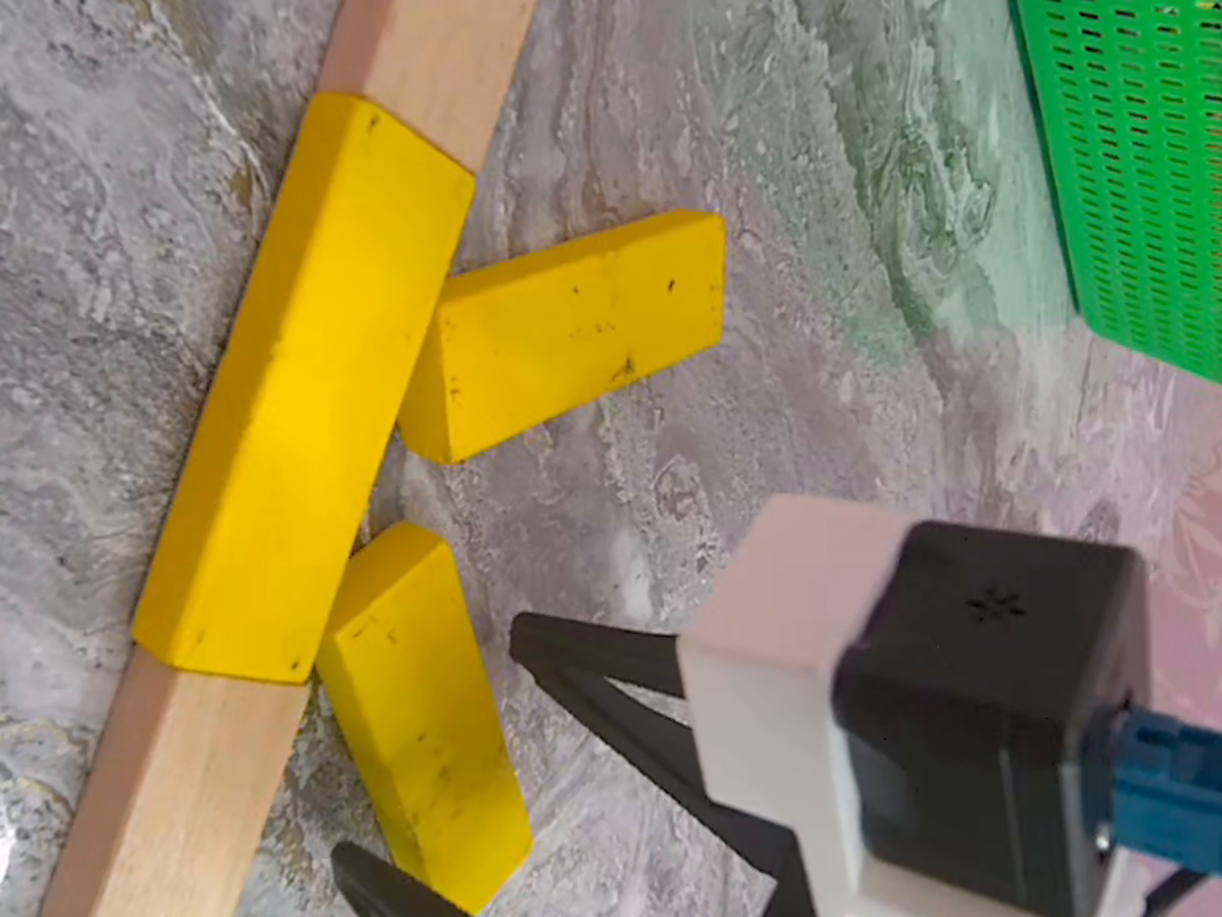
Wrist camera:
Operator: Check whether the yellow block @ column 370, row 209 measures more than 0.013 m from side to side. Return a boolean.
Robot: True
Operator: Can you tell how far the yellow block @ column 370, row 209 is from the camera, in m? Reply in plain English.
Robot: Estimated at 0.18 m.
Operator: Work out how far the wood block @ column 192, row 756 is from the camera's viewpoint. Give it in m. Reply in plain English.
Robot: 0.18 m, roughly.
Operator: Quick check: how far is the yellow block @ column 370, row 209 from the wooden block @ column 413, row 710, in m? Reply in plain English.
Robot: The distance is about 0.09 m.
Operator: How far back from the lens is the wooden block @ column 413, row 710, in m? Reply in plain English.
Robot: Around 0.22 m.
